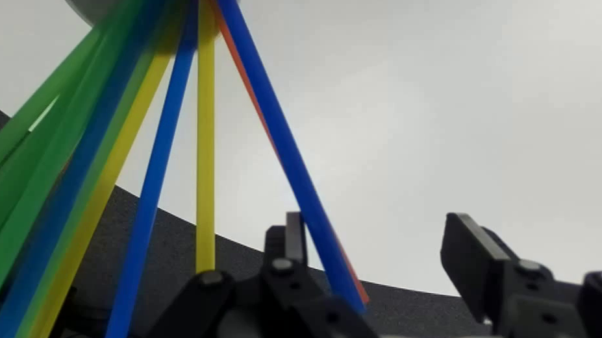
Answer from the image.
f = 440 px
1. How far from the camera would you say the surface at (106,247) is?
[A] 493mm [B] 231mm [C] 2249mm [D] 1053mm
[C]
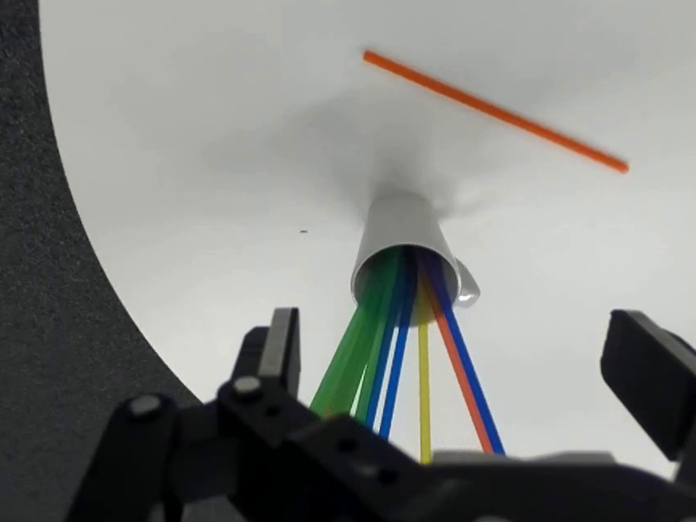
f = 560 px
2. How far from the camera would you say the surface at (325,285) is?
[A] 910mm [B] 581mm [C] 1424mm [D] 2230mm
[B]
